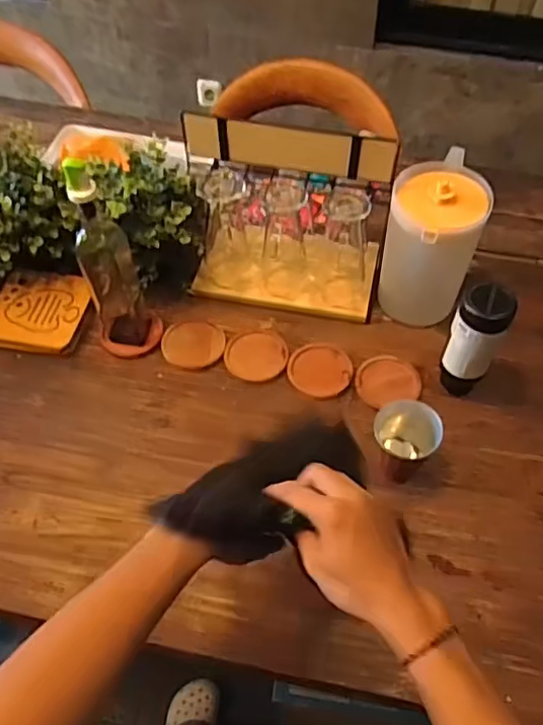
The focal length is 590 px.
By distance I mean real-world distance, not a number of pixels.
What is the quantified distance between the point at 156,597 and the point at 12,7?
2.105 meters

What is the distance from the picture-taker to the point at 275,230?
0.880 meters

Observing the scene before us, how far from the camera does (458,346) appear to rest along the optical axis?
0.803 metres

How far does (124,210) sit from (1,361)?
0.309m

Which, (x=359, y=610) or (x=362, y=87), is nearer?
(x=359, y=610)

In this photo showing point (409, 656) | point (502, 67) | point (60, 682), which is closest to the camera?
point (60, 682)

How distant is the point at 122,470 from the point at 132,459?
0.021 meters

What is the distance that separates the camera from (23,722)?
31.0 cm

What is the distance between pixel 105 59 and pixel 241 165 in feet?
4.544

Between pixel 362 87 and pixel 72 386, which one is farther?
pixel 362 87

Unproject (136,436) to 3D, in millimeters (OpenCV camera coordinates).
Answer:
(-196, 110, 867)

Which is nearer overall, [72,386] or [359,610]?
[359,610]

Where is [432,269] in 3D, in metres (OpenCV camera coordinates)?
(0.252, -0.143, 0.933)

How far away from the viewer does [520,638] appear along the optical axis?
2.249ft

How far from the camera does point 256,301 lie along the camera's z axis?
3.312 ft

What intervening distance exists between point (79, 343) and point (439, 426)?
1.854ft

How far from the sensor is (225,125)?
84.7 cm

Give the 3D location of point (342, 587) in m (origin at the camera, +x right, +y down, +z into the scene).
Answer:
(0.053, 0.167, 0.421)

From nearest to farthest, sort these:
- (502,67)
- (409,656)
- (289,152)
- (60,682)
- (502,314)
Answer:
(60,682), (409,656), (502,314), (289,152), (502,67)

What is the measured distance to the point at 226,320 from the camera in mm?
979

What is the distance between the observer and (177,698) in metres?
1.312

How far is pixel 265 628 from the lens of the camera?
72.3 centimetres

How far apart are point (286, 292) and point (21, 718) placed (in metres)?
0.778
